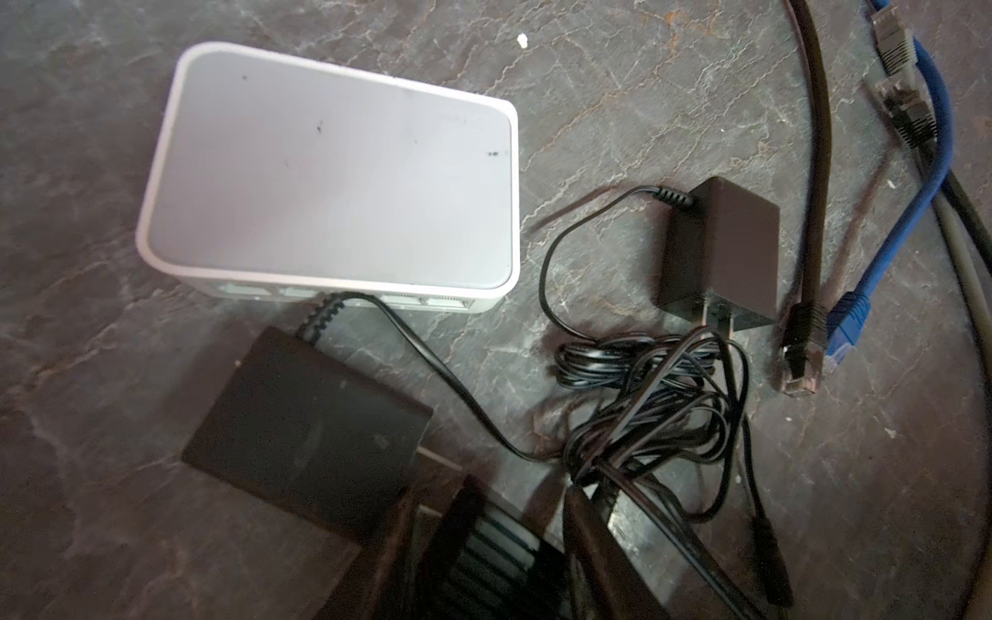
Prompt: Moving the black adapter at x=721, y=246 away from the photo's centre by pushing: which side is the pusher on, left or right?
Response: left

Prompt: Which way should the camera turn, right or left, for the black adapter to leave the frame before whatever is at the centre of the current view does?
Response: left

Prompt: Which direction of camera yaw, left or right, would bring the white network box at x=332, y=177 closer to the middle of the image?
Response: left

